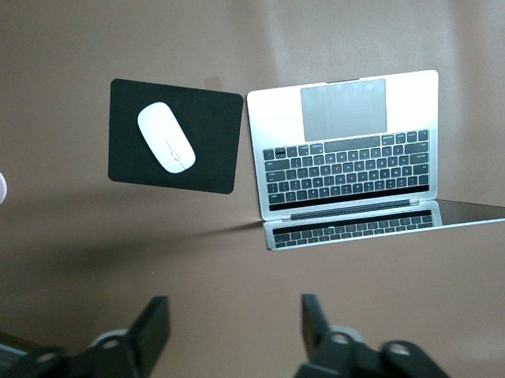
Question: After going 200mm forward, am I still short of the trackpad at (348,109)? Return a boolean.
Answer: true

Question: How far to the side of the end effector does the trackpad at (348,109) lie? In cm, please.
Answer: right by 15.8cm

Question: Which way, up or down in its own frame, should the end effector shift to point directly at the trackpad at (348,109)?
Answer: up

